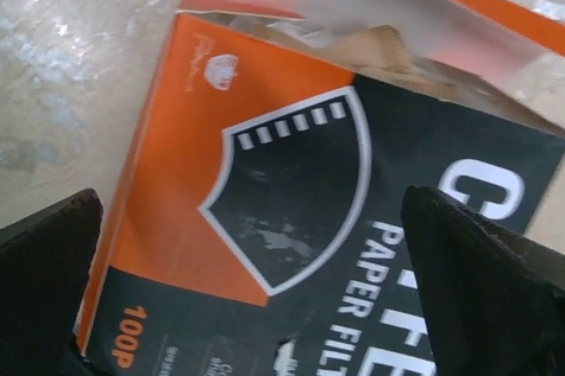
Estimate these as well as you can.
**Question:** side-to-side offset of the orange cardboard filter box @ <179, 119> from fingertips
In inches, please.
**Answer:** 1.0 in left or so.

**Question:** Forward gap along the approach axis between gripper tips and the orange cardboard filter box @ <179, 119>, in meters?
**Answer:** The orange cardboard filter box @ <179, 119> is 0.021 m ahead.

